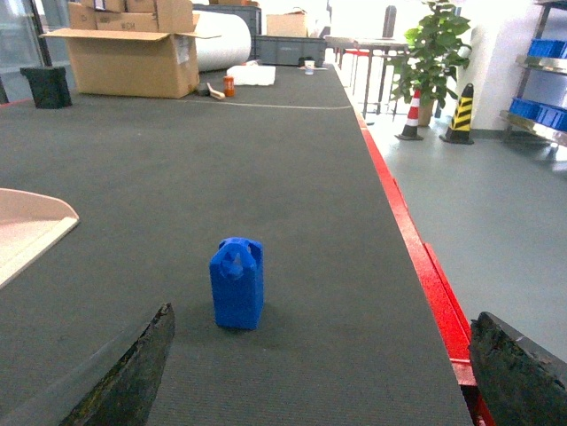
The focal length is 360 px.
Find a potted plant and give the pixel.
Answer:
[430, 52]

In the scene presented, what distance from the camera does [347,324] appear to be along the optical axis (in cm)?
37.8

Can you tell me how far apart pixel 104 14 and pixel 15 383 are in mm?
1522

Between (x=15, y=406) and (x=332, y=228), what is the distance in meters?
0.430

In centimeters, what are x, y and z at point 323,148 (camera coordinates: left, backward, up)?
(-9.1, -95.2, 19.2)

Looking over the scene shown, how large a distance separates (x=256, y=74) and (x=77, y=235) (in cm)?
153.3

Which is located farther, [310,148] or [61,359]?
[310,148]

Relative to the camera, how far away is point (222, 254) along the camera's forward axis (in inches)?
13.13

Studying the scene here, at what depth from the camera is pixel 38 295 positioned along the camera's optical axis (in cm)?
41.0

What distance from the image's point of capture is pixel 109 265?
0.465m

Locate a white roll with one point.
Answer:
(227, 40)

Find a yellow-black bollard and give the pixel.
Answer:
(460, 115)

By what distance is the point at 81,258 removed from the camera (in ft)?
1.560

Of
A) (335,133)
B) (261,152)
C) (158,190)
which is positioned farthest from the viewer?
(335,133)

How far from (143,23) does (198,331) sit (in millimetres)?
1469

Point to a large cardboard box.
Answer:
(124, 52)

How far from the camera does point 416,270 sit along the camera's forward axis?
47.3 centimetres

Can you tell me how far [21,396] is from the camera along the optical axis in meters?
0.299

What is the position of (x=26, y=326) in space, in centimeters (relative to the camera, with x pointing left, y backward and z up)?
(27.4, -36.7, -11.0)

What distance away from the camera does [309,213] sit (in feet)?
2.029

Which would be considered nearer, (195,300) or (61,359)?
(61,359)
